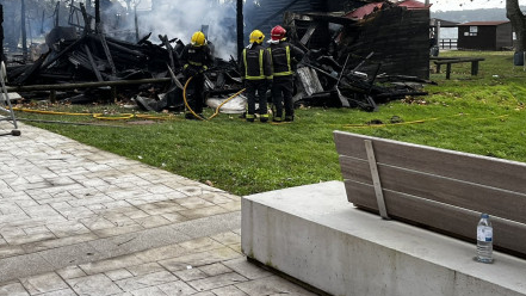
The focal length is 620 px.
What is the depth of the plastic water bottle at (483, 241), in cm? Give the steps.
Edge pixels: (484, 213), (484, 263)
Real size ≈ 23.6 cm
Size in pixels = 263 − 213 = 50 px
Distance from the camera = focal length × real size / size in pixels = 620 × 23.6 / 50 = 292.6 cm
